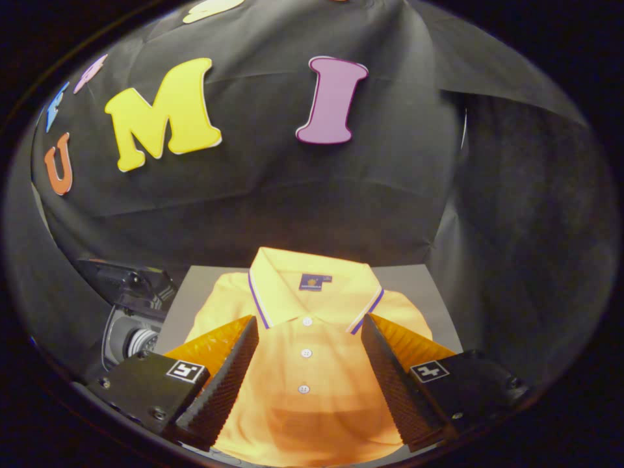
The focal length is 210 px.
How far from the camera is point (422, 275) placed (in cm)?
26.0

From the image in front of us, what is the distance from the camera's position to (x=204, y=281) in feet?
0.905

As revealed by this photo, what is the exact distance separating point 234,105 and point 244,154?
15.3 cm

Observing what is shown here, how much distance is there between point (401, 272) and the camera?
0.892 feet

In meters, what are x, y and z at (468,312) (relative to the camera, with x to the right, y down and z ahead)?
(0.465, 0.266, 0.448)

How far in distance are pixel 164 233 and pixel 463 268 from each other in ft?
3.134

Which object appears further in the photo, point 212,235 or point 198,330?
point 212,235

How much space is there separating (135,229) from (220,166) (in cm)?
44.9

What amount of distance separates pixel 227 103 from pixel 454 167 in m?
0.608

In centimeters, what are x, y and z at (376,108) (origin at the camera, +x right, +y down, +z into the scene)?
(15.3, -35.0, 40.0)

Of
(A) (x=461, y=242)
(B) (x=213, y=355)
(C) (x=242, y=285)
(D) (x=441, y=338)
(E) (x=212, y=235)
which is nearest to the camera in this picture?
(B) (x=213, y=355)

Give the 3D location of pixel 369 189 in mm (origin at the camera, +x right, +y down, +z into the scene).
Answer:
(155, -139, 543)

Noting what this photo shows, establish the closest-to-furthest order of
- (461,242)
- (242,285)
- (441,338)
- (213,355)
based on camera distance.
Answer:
(213,355) → (441,338) → (242,285) → (461,242)

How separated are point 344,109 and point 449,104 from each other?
0.292m

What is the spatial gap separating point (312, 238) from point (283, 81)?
520mm

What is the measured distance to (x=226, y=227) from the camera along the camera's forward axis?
605 millimetres

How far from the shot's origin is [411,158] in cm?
46.2

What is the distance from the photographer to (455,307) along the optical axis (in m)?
0.509

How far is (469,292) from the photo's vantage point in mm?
453

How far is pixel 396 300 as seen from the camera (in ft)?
0.709

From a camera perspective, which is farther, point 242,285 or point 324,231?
point 324,231

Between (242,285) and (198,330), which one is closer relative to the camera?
(198,330)

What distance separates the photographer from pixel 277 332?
7.25 inches
